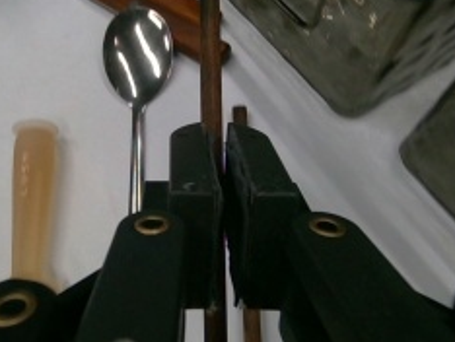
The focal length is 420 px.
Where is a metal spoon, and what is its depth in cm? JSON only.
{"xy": [137, 35], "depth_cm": 21.1}
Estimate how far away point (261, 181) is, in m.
0.07
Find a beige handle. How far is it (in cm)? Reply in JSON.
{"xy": [37, 142], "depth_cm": 19.4}
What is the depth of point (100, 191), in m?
0.19
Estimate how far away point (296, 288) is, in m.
0.07
